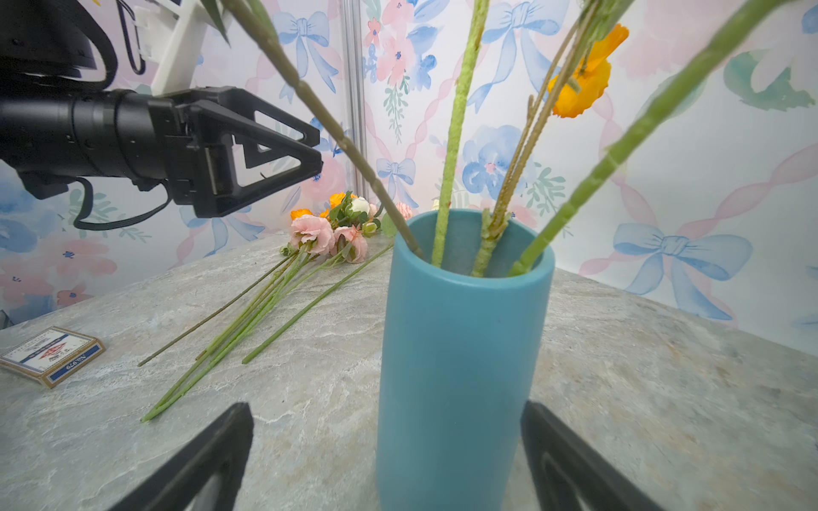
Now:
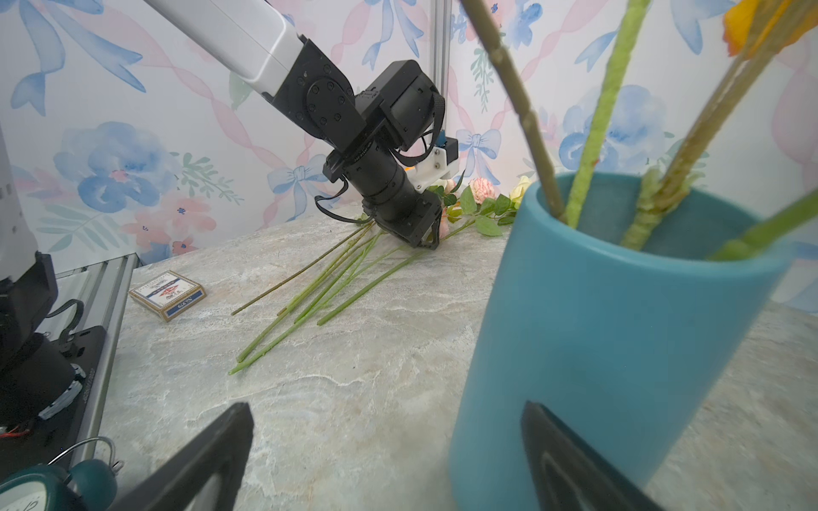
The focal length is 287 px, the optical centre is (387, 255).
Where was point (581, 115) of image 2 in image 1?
[475, 148]
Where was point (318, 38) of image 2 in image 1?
[226, 74]
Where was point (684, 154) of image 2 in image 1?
[502, 198]
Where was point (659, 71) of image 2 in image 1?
[524, 116]
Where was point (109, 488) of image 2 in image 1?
out of view
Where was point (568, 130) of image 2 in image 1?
[467, 160]
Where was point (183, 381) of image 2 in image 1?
[77, 454]
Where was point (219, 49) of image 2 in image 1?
moved
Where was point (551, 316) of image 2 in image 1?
[419, 327]
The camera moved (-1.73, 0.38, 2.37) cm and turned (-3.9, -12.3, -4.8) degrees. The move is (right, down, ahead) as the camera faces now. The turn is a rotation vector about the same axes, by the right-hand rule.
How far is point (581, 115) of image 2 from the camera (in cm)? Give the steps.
In image 1: (475, 148)
Lens distortion: small, but non-square pixels can throw off triangulation
Depth by eye ≈ 50.2 cm
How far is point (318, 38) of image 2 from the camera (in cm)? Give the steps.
In image 1: (226, 74)
Lens distortion: small, but non-square pixels can throw off triangulation
Depth by eye ≈ 56.2 cm
